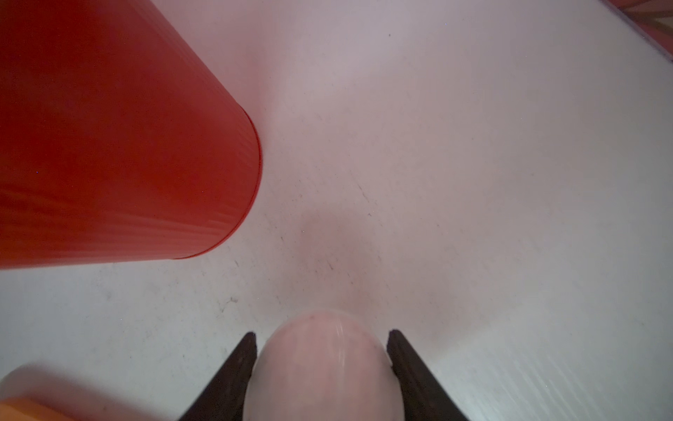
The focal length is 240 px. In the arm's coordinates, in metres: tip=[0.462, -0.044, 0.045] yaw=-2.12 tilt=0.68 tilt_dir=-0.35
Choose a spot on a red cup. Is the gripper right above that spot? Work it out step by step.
Red cup: pixel (109, 146)
Spot straight below the gripper: (336, 324)
Gap right in the picture: about -0.054 m
Gap up in the picture: about 0.060 m
Picture right, in the arm's axes = (cos(yaw), sin(yaw)) = (cos(-2.12), sin(-2.12)) = (-0.522, -0.853)
Picture up, in the arm's axes = (-sin(yaw), cos(yaw)) = (0.853, -0.522)
Move = gap right * picture right + gap up * picture up = -0.054 * (-0.522, -0.853) + 0.060 * (0.853, -0.522) = (0.079, 0.015) m
Target = tip + move = (0.462, -0.044) + (0.079, 0.015) = (0.541, -0.029) m
Distance to move = sqrt(0.079^2 + 0.015^2) = 0.080 m
Lined up (within 0.02 m)? 0.080 >= 0.02, so no
